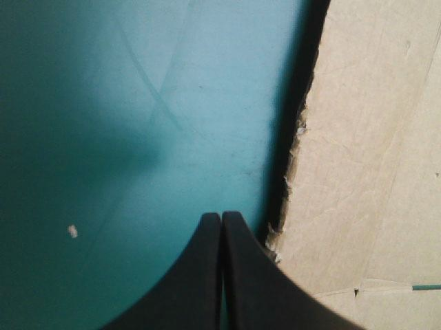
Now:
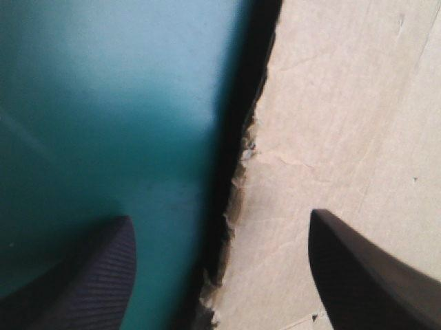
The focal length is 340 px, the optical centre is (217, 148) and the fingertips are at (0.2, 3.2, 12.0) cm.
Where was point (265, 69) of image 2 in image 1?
[312, 72]
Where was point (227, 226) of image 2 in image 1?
[286, 185]
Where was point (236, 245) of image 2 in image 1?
[293, 200]
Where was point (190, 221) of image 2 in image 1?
[259, 183]
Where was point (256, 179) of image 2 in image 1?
[307, 150]
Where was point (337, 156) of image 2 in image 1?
[366, 142]
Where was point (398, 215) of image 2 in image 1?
[425, 206]
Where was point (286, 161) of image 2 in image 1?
[328, 140]
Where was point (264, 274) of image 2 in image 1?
[314, 232]
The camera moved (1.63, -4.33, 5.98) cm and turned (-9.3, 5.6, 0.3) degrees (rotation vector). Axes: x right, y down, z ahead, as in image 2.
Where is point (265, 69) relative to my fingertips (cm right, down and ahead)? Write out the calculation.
Match in image 1: (312, 72)
Lens distortion: small
Corrected for the turn = (312, 72) rotated by (9.3, -5.6, -0.3) degrees = (280, 13)
Parallax in y = 13 - 69 = -56 px
Pixels from centre = 13 - 148 = -135 px
Depth = (focal length * move down - pixels from centre * move ahead) / parallax = (340 * (-4.33) - (-135) * 5.98) / (-56) = (-1472.2 - (-807.3)) / (-56) = -664.9 / (-56) = 11.9 cm
Right of the camera = (x - centre x) * depth / focal length = (265 - 217) * 11.9 / 340 = 1.7 cm
Down from the camera = (y - centre y) * depth / focal length = (69 - 148) * 11.9 / 340 = -2.8 cm
Offset = (right, down, depth) - fingertips = (1.7, -2.8, 11.9) - (0.2, 3.2, 12.0) = (1.5, -6.0, -0.1) cm
Is that point where the fingertips would close? no
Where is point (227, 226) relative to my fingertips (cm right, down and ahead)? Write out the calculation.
Match in image 1: (286, 185)
Lens distortion: small
Corrected for the turn = (286, 185) rotated by (9.3, -5.6, -0.3) degrees = (252, 129)
Parallax in y = 129 - 226 = -97 px
Pixels from centre = 129 - 148 = -19 px
Depth = (focal length * move down - pixels from centre * move ahead) / parallax = (340 * (-4.33) - (-19) * 5.98) / (-97) = (-1472.2 - (-113.62)) / (-97) = -1358.58 / (-97) = 14.0 cm
Right of the camera = (x - centre x) * depth / focal length = (227 - 217) * 14.0 / 340 = 0.4 cm
Down from the camera = (y - centre y) * depth / focal length = (226 - 148) * 14.0 / 340 = 3.2 cm
Offset = (right, down, depth) - fingertips = (0.4, 3.2, 14.0) - (0.2, 3.2, 12.0) = (0.2, 0.0, 2.0) cm
Is that point where the fingertips would close? no
